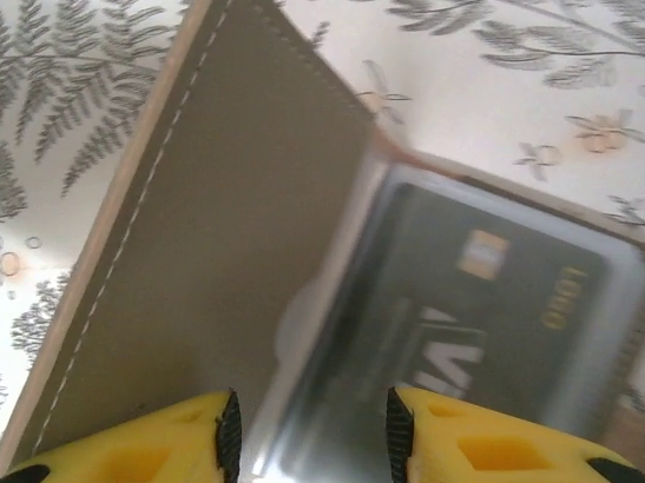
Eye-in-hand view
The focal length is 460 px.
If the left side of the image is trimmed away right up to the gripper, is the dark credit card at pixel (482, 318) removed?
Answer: no
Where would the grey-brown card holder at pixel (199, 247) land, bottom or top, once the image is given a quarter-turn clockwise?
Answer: top
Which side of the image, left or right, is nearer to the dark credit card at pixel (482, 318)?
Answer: right
